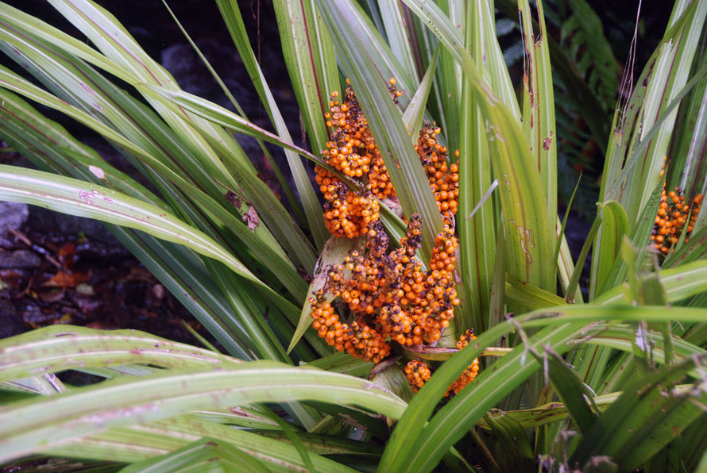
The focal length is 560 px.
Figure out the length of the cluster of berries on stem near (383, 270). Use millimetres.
Taking its longest dimension, the cluster of berries on stem near (383, 270) measures about 237 millimeters.

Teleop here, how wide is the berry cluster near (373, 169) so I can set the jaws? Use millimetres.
Measured across, the berry cluster near (373, 169) comes to 111 millimeters.

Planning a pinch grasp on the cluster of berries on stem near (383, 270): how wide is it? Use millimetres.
The real-world width of the cluster of berries on stem near (383, 270) is close to 98 millimeters.

